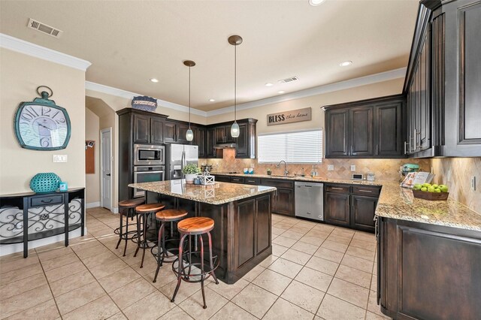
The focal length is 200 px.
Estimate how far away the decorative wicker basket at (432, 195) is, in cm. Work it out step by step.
Edge pixels: (413, 194), (448, 197)
Real size ≈ 37.2 cm
Apparent size = √((448 - 413)² + (197 - 194)²) = 35 px
Distance from the camera = focal length × real size / apparent size = 200 × 37.2 / 35 = 212.6 cm
